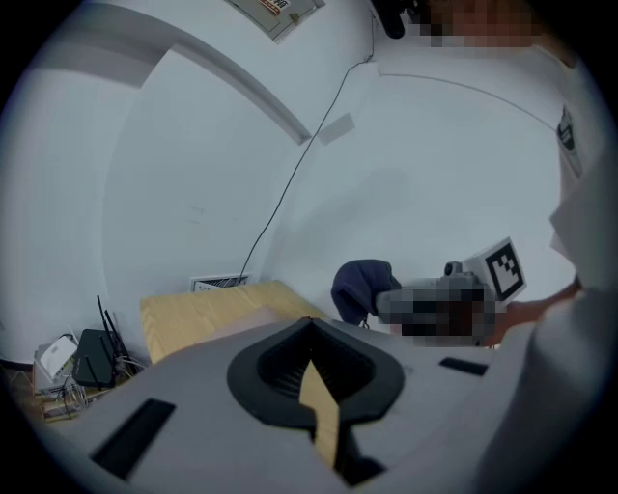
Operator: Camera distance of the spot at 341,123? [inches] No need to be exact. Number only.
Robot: 23
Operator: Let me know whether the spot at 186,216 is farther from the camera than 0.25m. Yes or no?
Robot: yes
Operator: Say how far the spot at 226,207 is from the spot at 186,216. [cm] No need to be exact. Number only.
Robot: 15
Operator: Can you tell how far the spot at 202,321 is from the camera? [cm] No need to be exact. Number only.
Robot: 33
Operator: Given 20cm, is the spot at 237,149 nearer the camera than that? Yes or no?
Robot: no
